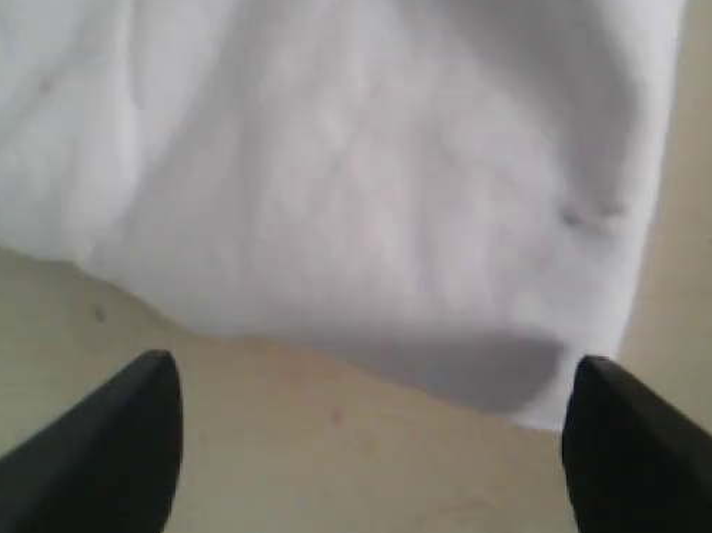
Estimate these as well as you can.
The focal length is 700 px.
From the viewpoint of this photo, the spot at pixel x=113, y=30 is six inches away.
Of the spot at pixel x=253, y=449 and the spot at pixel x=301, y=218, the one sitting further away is the spot at pixel x=253, y=449.
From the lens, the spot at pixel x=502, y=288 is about five inches away.
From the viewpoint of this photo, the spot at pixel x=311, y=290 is six inches away.
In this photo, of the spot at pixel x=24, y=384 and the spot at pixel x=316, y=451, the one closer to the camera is the spot at pixel x=316, y=451.
